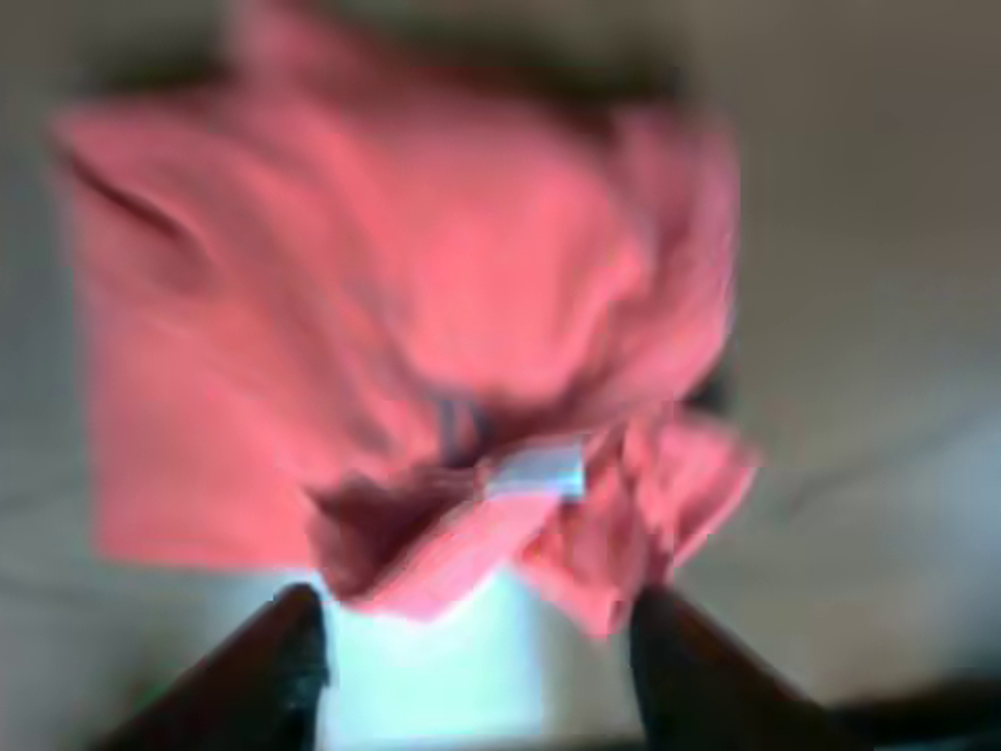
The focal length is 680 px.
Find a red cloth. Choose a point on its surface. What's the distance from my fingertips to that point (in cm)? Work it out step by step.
Where the fingertips would meet: at (471, 617), depth ≈ 9.5 cm
Red cloth: at (405, 268), depth ≈ 22.1 cm
Ahead = object depth - fingertip depth = 22.1 - 9.5 = 12.6 cm
Right of the fingertips ≈ -2.3 cm
Down from the fingertips ≈ -6.9 cm
Total distance = √(ahead² + right² + down²) = √(12.6² + (-2.3)² + (-6.9)²) = 14.5 cm
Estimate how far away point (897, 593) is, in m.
0.386
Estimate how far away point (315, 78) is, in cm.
21.1
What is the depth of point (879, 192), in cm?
28.7
